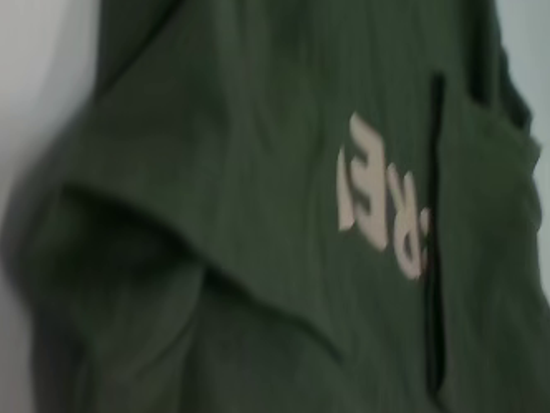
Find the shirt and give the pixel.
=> x=295, y=153
